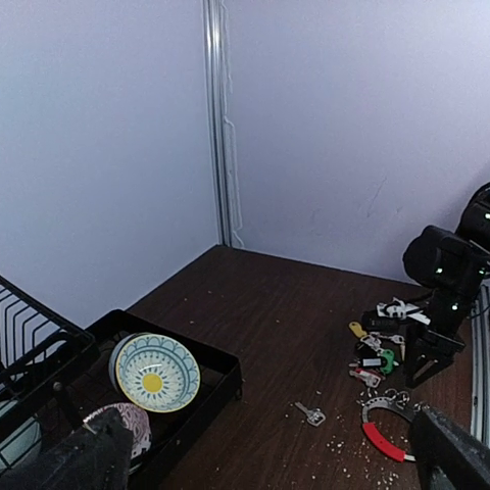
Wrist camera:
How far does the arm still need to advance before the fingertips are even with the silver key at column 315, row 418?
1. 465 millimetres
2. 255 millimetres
2
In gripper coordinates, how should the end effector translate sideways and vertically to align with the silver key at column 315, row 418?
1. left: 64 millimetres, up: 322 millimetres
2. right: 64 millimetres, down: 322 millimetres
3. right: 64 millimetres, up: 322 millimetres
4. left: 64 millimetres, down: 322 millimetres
2
